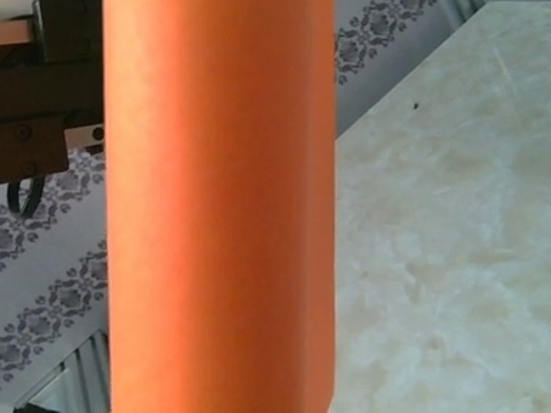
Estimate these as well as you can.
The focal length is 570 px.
### How much distance separates the camera from the point at (181, 263)?
A: 4.6 centimetres
B: 2.5 centimetres
A

### closest to cam between the point at (461, 390) and the point at (69, 376)?
A: the point at (69, 376)
B: the point at (461, 390)
B

### Does the gap between the lens and the point at (438, 205) exceed 140 centimetres?
A: Yes
B: No
B

### how much farther is the point at (366, 204) compared to the point at (339, 374)
A: 7.9 centimetres
B: 15.4 centimetres
B

### What's the range from the camera to the point at (502, 278)?
A: 34.3 centimetres
B: 50.3 centimetres
C: 23.4 centimetres
B

